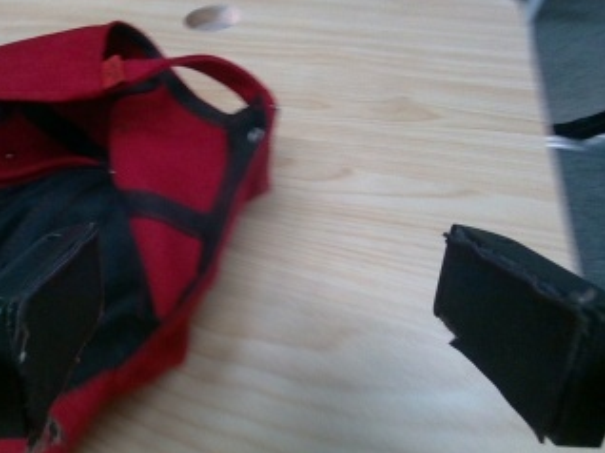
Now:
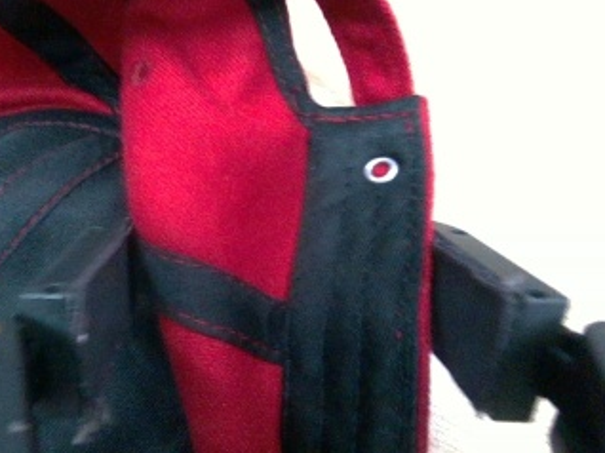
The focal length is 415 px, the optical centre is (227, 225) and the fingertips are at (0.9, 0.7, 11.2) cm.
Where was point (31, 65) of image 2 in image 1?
[59, 148]
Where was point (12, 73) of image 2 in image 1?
[50, 153]
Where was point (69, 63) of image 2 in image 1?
[78, 145]
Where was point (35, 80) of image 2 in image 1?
[62, 155]
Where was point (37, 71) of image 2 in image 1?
[62, 151]
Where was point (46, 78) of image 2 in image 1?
[67, 153]
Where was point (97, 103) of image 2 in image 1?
[97, 162]
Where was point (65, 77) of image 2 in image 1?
[76, 151]
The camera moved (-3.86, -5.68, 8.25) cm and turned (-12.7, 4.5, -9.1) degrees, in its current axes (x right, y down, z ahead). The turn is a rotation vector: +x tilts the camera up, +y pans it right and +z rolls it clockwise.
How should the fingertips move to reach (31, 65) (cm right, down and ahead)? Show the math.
In image 1: (59, 148)
Lens distortion: small
Without the rotation = (59, 148) rotated by (12.7, -4.5, 9.1) degrees = (29, 10)
Disparity in y = 10 - 65 = -55 px
Pixels from centre = 10 - 225 = -215 px
Depth = (focal length × move down - pixels from centre × move ahead) / disparity = (415 × (-5.68) - (-215) × 8.25) / (-55) = (-2357.2 - (-1773.75)) / (-55) = -583.45 / (-55) = 10.6 cm
Right of the camera = (x - centre x) × depth / focal length = (31 - 227) × 10.6 / 415 = -5.0 cm
Down from the camera = (y - centre y) × depth / focal length = (65 - 225) × 10.6 / 415 = -4.1 cm
From the fingertips = (right, down, depth) - fingertips = (-5.0, -4.1, 10.6) - (0.9, 0.7, 11.2) = (-5.9, -4.8, -0.6) cm
Is that point where the fingertips would close? no
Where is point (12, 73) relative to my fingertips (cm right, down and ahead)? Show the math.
In image 1: (50, 153)
Lens distortion: small
Without the rotation = (50, 153) rotated by (12.7, -4.5, 9.1) degrees = (18, 14)
Disparity in y = 14 - 73 = -59 px
Pixels from centre = 14 - 225 = -211 px
Depth = (focal length × move down - pixels from centre × move ahead) / disparity = (415 × (-5.68) - (-211) × 8.25) / (-59) = (-2357.2 - (-1740.75)) / (-59) = -616.45 / (-59) = 10.4 cm
Right of the camera = (x - centre x) × depth / focal length = (12 - 227) × 10.4 / 415 = -5.4 cm
Down from the camera = (y - centre y) × depth / focal length = (73 - 225) × 10.4 / 415 = -3.8 cm
From the fingertips = (right, down, depth) - fingertips = (-5.4, -3.8, 10.4) - (0.9, 0.7, 11.2) = (-6.3, -4.5, -0.8) cm
Is that point where the fingertips would close? no
